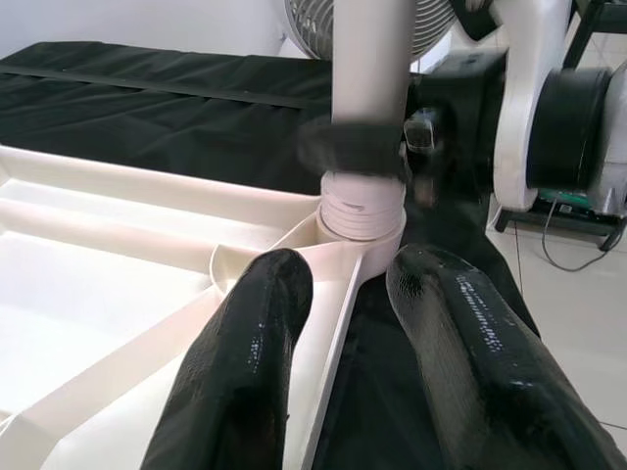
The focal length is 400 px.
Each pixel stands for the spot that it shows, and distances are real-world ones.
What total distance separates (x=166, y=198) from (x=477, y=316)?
10.80 inches

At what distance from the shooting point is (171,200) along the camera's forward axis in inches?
11.69

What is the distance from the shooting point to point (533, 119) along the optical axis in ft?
0.455

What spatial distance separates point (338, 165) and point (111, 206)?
205 millimetres

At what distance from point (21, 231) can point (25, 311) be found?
0.083m

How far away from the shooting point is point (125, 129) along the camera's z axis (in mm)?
397

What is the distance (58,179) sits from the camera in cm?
32.2

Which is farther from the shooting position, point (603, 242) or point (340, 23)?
point (603, 242)

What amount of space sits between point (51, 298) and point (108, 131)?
20.4 cm

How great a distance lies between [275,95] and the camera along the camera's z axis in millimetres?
428

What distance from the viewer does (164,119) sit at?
40.6 cm

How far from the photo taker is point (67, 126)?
16.23 inches

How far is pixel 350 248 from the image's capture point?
24.0cm

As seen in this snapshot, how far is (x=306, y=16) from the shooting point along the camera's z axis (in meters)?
0.494

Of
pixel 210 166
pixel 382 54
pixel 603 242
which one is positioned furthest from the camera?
pixel 603 242

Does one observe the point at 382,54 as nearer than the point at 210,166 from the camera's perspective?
Yes

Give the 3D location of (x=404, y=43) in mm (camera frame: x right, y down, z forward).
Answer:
(37, -82, 172)

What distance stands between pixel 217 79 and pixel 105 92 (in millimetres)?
129

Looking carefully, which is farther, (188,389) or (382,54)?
(382,54)

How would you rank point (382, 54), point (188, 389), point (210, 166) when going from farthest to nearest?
point (210, 166)
point (382, 54)
point (188, 389)

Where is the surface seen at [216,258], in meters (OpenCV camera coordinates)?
(-0.062, 0.015, 0.247)

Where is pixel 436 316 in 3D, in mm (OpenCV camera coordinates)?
(22, 15, 73)
